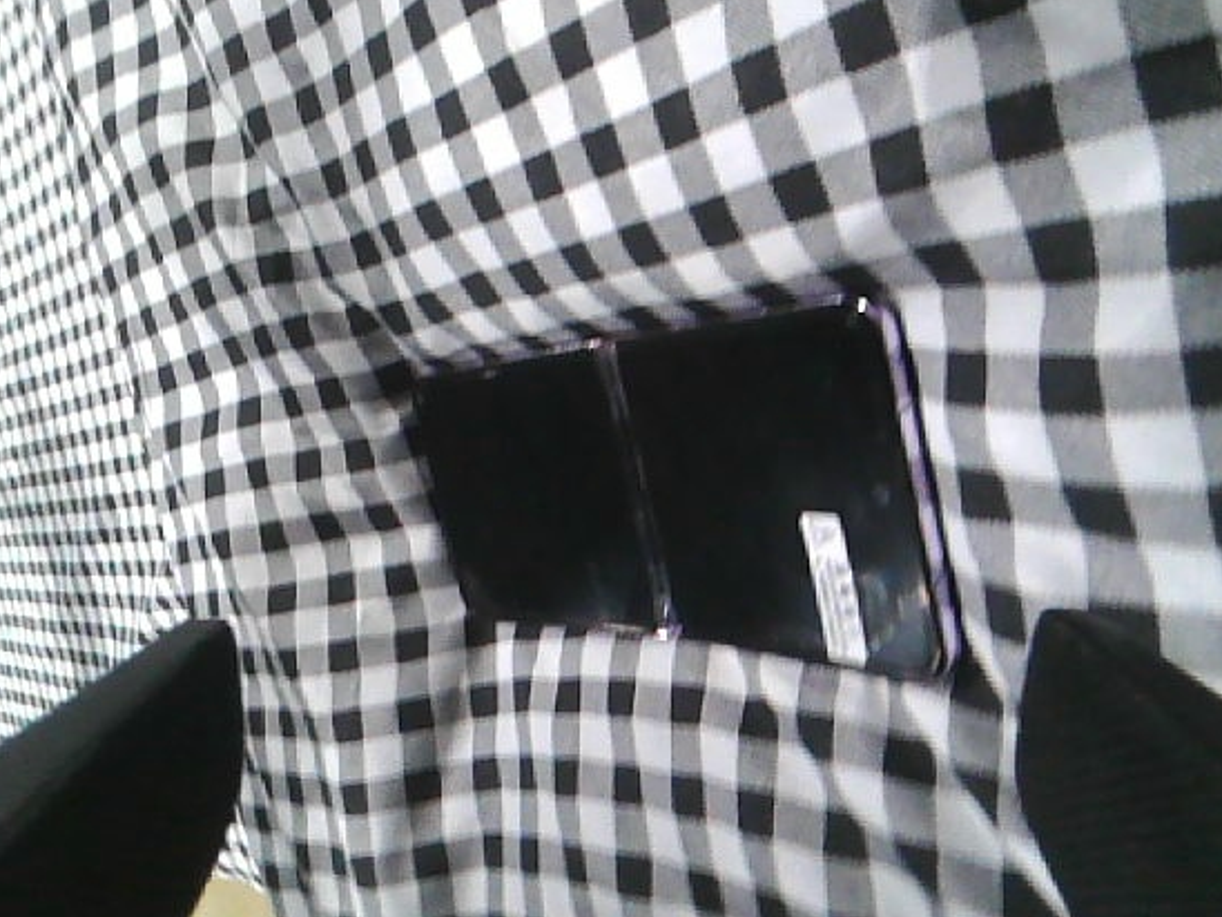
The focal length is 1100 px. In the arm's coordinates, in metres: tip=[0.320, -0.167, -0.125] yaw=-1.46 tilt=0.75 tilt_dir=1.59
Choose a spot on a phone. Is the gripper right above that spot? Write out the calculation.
Phone: at (716, 478)
Going straight down, the gripper lands at: (1017, 481)
Gap right in the picture ≈ -0.070 m
Gap up in the picture ≈ -0.020 m
Picture right, in the arm's axes = (cos(yaw), sin(yaw)) = (cos(-1.46), sin(-1.46)) = (0.111, -0.994)
Picture up, in the arm's axes = (-sin(yaw), cos(yaw)) = (0.994, 0.111)
Move = gap right * picture right + gap up * picture up = -0.070 * (0.111, -0.994) + (-0.020) * (0.994, 0.111) = (-0.028, 0.067) m
Goal = tip + move = (0.320, -0.167) + (-0.028, 0.067) = (0.292, -0.100) m
Distance to move = sqrt((-0.028)^2 + 0.067^2) = 0.073 m
Lined up (within 0.02 m)? 0.073 >= 0.02, so no
